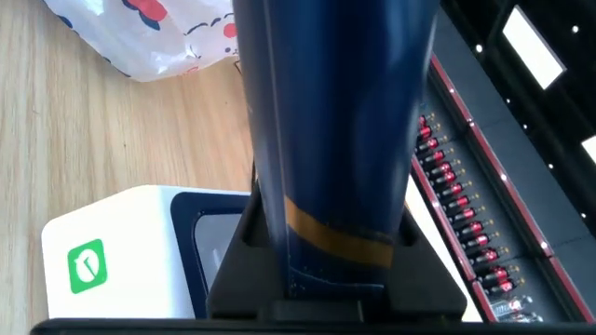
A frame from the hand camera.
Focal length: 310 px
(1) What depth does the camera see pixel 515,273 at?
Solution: 1.62 m
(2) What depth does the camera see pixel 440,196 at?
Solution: 1.76 m
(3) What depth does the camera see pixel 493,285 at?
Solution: 1.60 m
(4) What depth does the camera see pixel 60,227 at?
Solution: 0.12 m
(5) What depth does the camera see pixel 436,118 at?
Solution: 1.95 m
